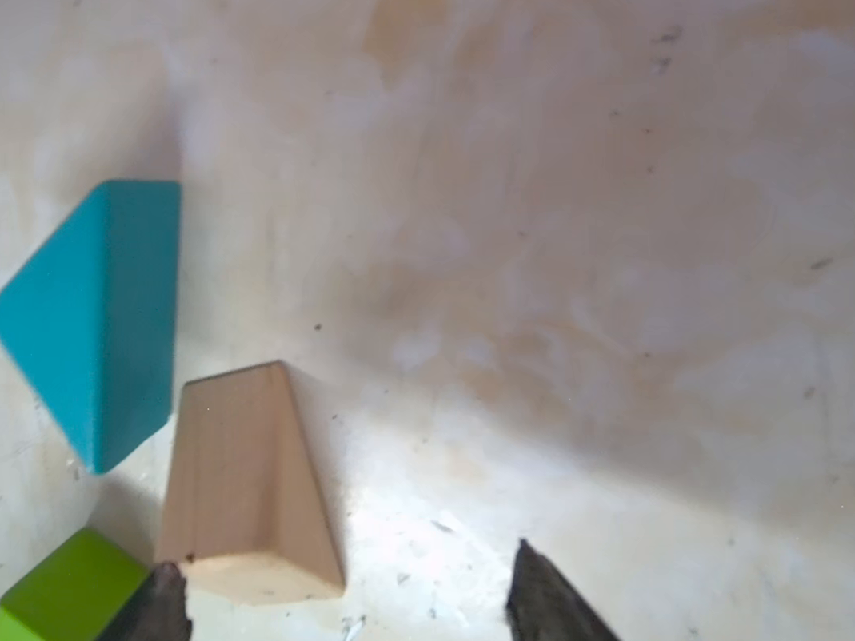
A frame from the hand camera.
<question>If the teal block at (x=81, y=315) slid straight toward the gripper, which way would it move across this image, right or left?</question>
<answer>Right</answer>
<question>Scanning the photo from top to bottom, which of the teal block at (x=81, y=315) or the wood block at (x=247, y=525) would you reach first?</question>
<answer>The teal block</answer>
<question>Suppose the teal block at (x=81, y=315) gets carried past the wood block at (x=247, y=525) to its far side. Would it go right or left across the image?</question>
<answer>Right</answer>
